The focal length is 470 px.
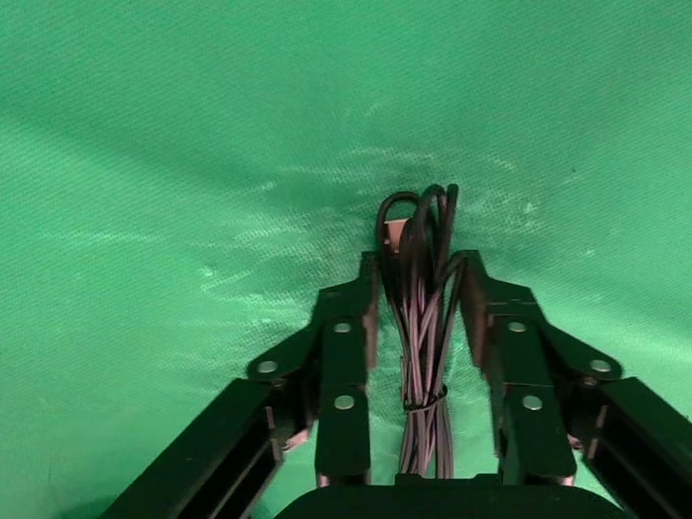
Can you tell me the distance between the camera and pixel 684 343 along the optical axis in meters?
0.176

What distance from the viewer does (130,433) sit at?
0.189 meters

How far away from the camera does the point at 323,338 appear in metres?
0.104

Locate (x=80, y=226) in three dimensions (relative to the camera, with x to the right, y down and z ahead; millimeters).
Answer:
(-86, -11, 162)

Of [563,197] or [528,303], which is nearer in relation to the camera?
[528,303]

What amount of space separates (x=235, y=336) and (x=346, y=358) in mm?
88

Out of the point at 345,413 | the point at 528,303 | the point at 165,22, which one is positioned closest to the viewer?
the point at 345,413

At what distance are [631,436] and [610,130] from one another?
109mm

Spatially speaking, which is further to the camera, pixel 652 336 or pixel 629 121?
pixel 652 336

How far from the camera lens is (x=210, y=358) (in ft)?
0.584

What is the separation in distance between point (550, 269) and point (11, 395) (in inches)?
7.97

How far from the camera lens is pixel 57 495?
7.84 inches

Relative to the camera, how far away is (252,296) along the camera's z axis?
0.170 m

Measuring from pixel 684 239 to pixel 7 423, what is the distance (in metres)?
0.261

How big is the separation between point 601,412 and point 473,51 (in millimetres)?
110

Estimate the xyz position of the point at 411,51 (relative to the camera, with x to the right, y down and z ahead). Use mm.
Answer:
(20, -63, 142)

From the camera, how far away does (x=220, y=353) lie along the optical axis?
17.7 centimetres

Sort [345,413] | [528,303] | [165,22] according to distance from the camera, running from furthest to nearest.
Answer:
[165,22] → [528,303] → [345,413]

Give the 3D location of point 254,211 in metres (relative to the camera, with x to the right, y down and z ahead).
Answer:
(-0.030, -0.016, 0.159)

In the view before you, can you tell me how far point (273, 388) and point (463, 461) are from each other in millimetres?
134

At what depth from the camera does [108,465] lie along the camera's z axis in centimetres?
19.4

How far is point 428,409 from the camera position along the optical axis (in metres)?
0.156
